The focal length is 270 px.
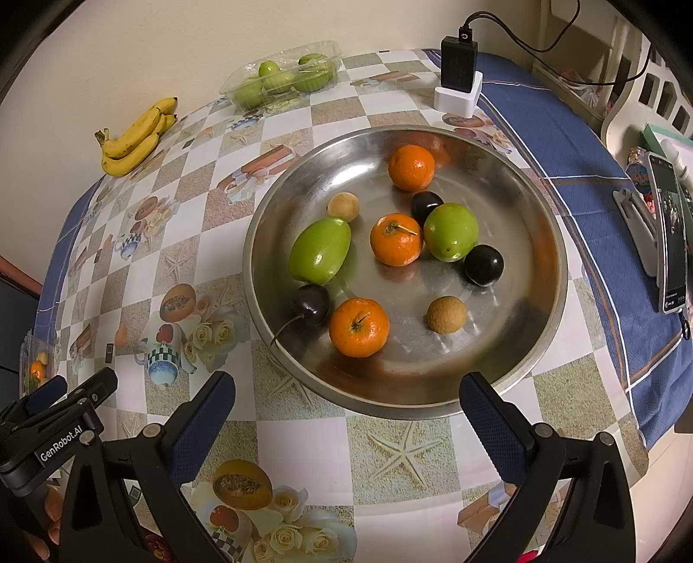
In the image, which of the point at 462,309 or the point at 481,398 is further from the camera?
the point at 462,309

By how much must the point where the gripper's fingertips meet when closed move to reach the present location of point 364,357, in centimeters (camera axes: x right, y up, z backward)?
(1.2, -0.3, -4.4)

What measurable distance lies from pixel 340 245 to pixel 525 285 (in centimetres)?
14.0

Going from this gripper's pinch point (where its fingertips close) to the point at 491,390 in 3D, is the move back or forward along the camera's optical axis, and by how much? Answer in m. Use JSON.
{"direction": "back", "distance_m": 0.047}

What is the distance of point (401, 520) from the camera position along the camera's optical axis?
0.388ft

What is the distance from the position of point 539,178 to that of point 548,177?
0.016 m

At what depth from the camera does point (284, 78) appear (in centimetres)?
27.6

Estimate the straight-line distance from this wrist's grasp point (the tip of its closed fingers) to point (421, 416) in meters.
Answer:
0.047

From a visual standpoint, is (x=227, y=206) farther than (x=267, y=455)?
Yes

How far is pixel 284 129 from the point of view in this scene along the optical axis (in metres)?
0.283

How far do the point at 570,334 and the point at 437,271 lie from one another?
0.396 ft

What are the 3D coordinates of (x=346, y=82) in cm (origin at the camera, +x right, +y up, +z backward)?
(0.2, 32.9, -30.7)

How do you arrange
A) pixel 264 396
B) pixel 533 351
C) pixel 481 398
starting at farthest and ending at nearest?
pixel 264 396
pixel 533 351
pixel 481 398

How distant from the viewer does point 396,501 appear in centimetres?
12.7

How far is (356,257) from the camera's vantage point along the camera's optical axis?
0.664 feet

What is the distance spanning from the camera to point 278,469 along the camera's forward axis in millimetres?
153

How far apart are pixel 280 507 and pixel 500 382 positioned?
0.161m

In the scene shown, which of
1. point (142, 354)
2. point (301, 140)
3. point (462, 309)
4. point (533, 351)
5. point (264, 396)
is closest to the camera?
point (533, 351)

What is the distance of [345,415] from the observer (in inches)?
6.47

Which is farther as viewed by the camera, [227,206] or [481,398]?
[227,206]

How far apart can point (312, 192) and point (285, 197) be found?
27 mm

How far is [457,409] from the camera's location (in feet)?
0.407

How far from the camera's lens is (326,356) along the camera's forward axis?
6.79 inches

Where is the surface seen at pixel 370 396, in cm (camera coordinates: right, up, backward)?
(1.4, -5.5, -14.0)

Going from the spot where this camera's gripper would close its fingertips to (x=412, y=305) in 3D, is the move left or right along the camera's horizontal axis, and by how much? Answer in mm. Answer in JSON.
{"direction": "right", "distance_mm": 46}

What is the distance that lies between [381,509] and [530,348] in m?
0.134

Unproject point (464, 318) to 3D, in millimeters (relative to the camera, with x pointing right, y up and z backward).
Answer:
(74, -13, -154)
